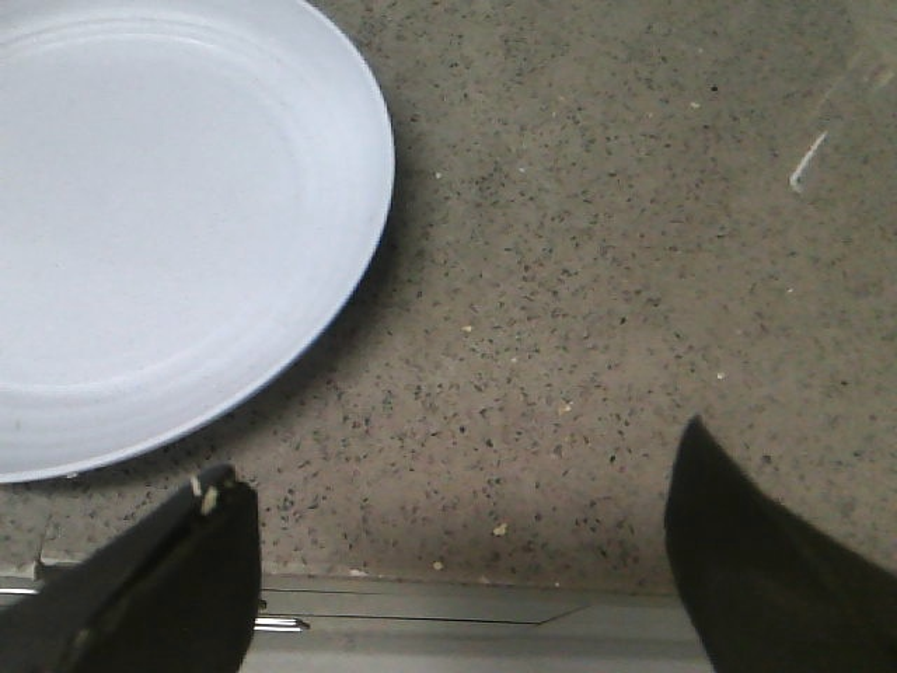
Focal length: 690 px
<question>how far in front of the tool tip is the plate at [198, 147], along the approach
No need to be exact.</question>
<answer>The axial distance from the jaws to the plate at [198, 147] is 19 cm.</answer>
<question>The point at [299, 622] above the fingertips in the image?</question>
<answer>No.</answer>
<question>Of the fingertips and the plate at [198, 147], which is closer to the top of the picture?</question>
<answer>The plate at [198, 147] is closer to the top edge than the fingertips.</answer>
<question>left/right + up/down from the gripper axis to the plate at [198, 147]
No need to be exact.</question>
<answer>Aligning the claw with the plate at [198, 147] in gripper coordinates takes 11 cm to the left and 4 cm up.</answer>
